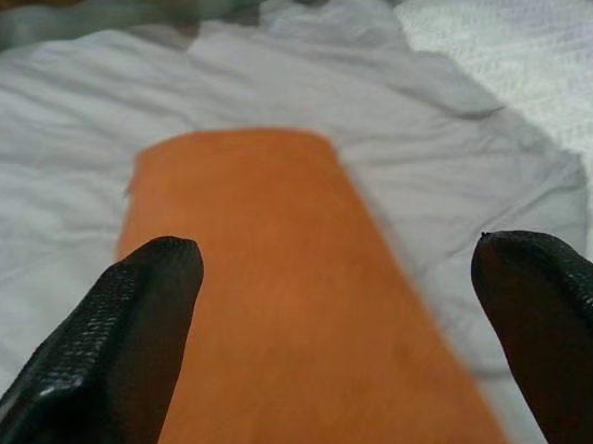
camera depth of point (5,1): 33.2 inches
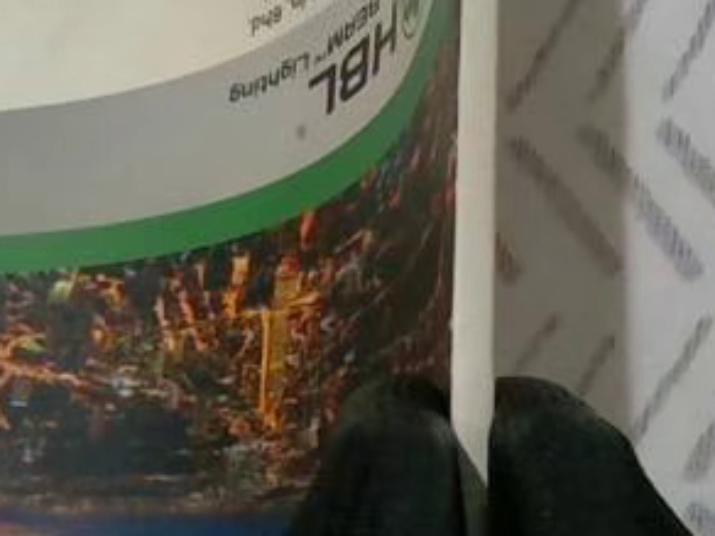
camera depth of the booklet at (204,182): 7.8 inches
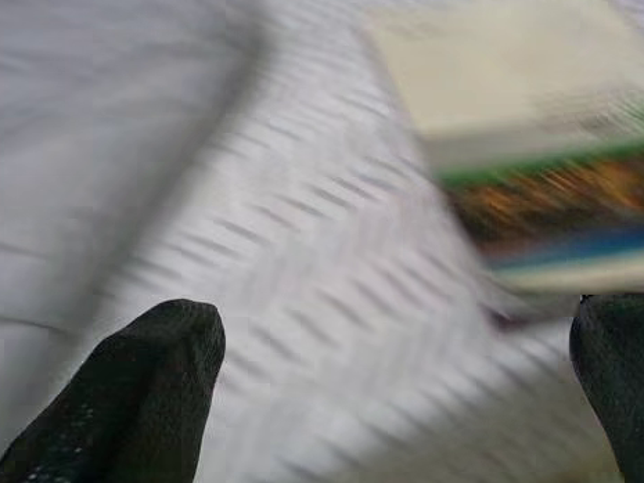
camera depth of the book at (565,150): 13.8 inches
